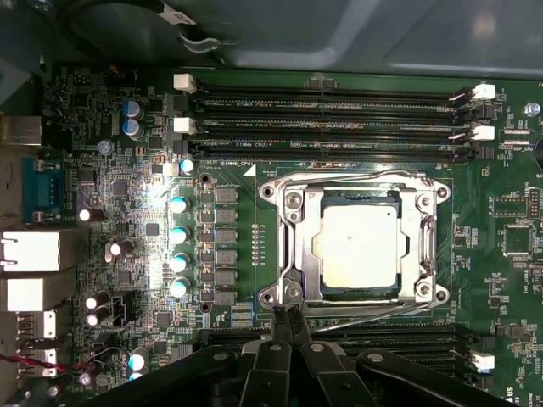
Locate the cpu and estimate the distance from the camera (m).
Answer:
(361, 245), 0.174 m

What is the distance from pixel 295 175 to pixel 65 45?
0.120 m

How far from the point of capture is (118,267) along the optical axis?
0.568 feet

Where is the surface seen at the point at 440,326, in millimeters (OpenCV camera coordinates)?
(94, 64, 183)

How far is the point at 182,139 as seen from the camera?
16.7 centimetres

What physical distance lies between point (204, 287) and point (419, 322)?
0.392ft

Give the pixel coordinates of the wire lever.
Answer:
(374, 317)

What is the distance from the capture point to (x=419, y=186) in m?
0.181

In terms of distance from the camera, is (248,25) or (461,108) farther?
(461,108)

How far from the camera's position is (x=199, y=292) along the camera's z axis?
17.6 cm

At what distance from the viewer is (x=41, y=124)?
0.146 metres

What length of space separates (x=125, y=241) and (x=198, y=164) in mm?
54

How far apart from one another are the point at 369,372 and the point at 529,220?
153mm

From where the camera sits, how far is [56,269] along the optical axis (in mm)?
143

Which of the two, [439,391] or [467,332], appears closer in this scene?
[439,391]

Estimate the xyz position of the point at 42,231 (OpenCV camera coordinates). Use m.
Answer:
(-0.097, 0.009, 0.143)

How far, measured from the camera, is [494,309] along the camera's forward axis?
188 mm

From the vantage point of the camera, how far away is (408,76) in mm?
181

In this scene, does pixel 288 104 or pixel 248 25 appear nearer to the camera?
pixel 248 25
